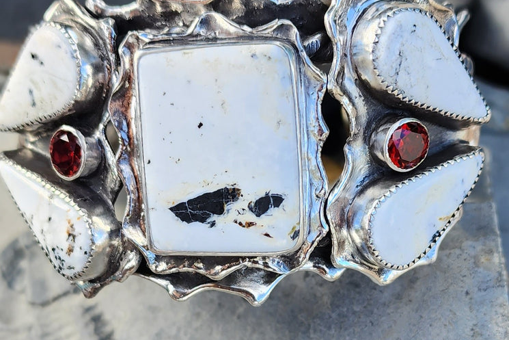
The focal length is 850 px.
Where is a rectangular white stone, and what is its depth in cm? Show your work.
Position in the image: (221, 148)
Edge pixels: (212, 44), (229, 254)
Size in pixels = sqrt((229 - 212)^2 + (254 - 44)^2) = 211 px
True size ≈ 2.6 cm
Depth = focal length * true size / size in pixels = 850 * 2.6 / 211 = 10.5 cm
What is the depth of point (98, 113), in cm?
11.4
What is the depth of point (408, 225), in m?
0.11
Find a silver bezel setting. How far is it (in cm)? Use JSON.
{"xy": [379, 107], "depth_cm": 11.0}
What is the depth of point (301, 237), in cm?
10.7
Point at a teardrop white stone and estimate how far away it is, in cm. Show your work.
Position in the image: (51, 220)
Edge pixels: (6, 161), (86, 268)
Size in pixels = sqrt((86 - 6)^2 + (268 - 161)^2) = 134 px
True size ≈ 1.8 cm
Depth = focal length * true size / size in pixels = 850 * 1.8 / 134 = 11.4 cm
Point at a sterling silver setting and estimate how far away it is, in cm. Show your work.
Position in the image: (246, 122)
Edge pixels: (1, 159), (486, 118)
Size in pixels = sqrt((486 - 1)^2 + (159 - 118)^2) = 487 px
True size ≈ 6.2 cm
Depth = focal length * true size / size in pixels = 850 * 6.2 / 487 = 10.8 cm
